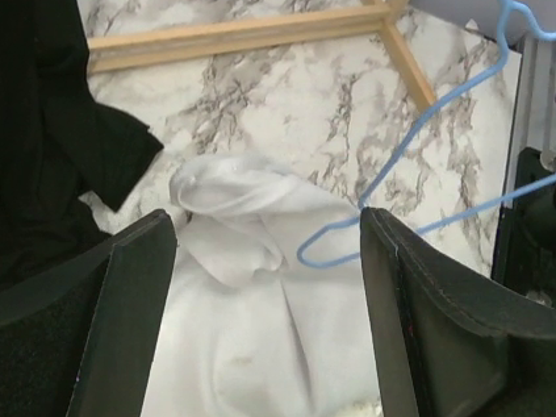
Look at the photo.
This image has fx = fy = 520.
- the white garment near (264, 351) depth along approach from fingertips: 0.066 m.
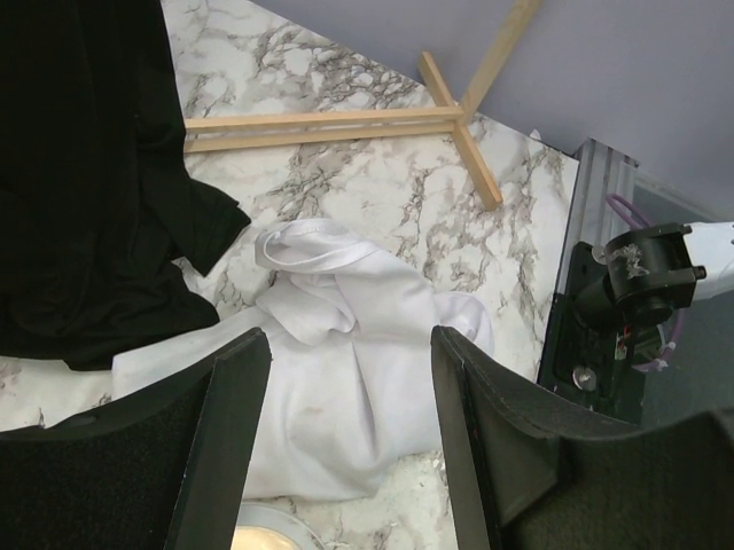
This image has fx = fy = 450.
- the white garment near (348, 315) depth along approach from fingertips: 0.162 m.
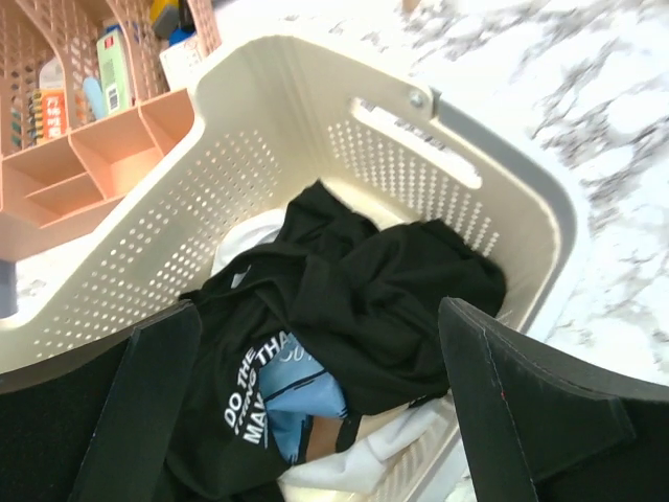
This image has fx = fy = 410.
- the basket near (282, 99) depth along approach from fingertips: 0.221 m.
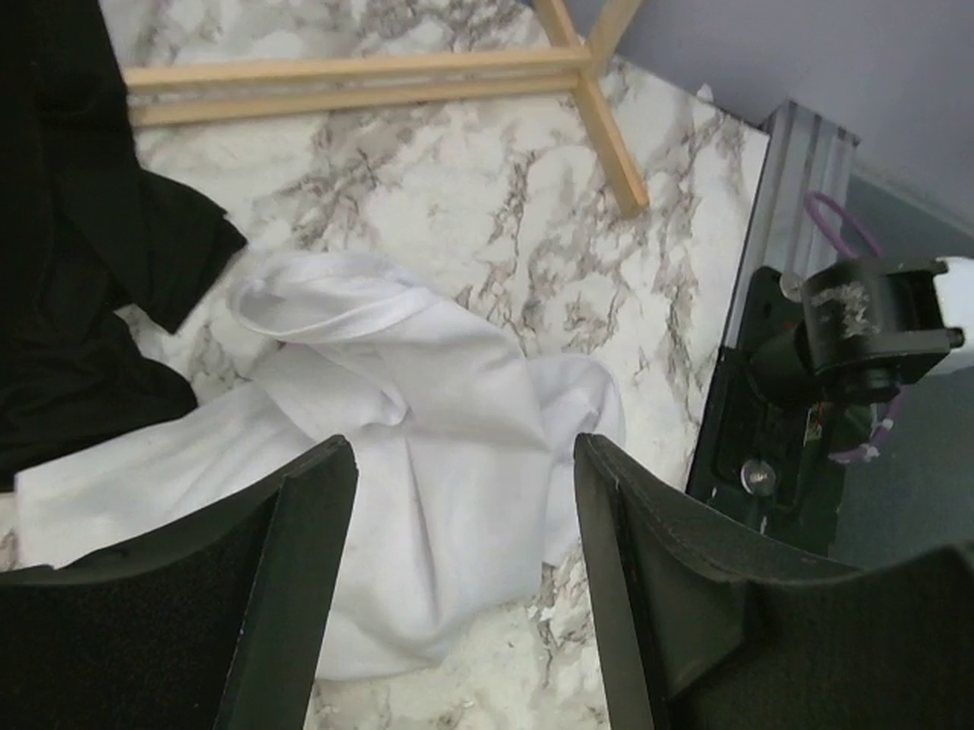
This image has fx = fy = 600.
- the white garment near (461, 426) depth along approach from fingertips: 0.124 m.
